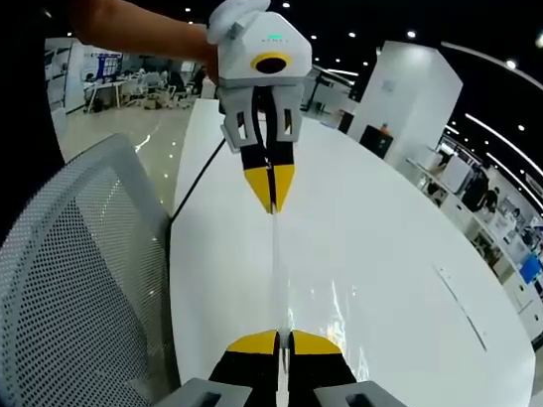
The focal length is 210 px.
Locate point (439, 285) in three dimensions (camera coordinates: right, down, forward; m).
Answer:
(0.399, 0.181, 0.351)

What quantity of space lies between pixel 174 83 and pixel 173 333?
17.333 feet

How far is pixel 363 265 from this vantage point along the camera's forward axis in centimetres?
34.7

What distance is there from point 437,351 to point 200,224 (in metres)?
0.47

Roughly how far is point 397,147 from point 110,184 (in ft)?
8.71

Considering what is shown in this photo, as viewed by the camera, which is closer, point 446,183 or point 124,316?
point 124,316

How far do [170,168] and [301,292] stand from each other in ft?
7.04

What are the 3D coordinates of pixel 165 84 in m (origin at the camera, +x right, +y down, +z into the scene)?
(-2.495, -2.869, 3.912)

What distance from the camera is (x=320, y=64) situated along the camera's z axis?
4636mm

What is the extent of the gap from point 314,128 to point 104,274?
140.7 centimetres

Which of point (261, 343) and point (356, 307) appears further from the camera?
point (356, 307)

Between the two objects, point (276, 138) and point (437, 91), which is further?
point (437, 91)

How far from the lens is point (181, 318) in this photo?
194 mm

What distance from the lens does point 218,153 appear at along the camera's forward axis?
0.58m

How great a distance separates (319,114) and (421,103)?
3297 millimetres

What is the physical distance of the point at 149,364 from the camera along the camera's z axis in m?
0.14

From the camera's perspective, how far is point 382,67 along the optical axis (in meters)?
2.13

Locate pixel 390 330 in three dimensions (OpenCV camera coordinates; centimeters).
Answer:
(18.1, 18.7, 23.7)

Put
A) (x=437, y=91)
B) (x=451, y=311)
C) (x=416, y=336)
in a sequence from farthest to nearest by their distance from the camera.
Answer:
1. (x=437, y=91)
2. (x=451, y=311)
3. (x=416, y=336)

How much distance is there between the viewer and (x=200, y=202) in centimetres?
37.5

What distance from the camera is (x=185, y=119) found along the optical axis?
3534mm

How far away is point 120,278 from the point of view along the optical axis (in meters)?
0.18

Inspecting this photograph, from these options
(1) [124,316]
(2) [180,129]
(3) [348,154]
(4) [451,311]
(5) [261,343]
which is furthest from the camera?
(2) [180,129]
